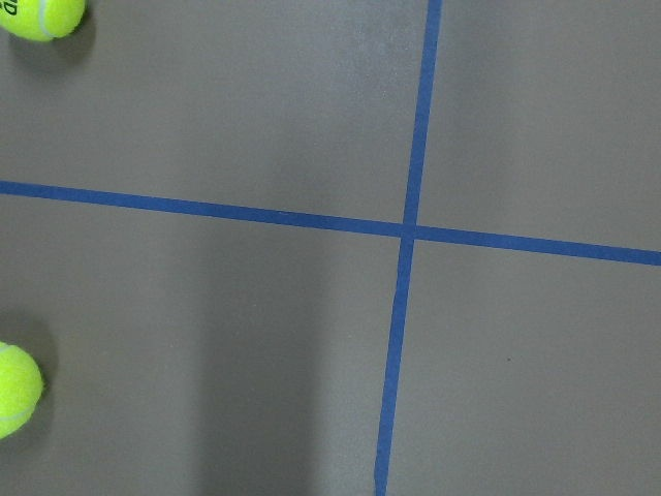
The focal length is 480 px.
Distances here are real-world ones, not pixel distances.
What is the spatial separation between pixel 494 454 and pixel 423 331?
0.103 m

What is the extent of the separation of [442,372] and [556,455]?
10.1cm

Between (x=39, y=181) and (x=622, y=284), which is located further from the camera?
(x=39, y=181)

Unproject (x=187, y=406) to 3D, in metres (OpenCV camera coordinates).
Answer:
(-0.108, 0.121, 0.361)

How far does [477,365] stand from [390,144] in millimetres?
176

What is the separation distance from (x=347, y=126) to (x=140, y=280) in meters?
0.196

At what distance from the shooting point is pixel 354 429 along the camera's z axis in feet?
1.162

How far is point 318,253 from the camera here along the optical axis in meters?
0.357

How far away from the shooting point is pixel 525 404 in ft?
1.143

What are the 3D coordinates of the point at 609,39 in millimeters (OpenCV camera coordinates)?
(205, -152, 348)

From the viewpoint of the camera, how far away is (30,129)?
0.370 metres

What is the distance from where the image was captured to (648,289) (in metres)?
0.345

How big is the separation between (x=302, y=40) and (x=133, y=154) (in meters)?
0.155

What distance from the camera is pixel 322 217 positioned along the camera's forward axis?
1.174ft

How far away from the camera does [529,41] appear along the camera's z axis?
351 millimetres

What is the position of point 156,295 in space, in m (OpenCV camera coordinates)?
(-0.133, 0.037, 0.363)

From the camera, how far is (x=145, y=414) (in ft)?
1.187

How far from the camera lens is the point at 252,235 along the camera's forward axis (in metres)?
0.360

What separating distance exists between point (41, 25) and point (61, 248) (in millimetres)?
160

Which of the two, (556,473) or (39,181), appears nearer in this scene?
(556,473)
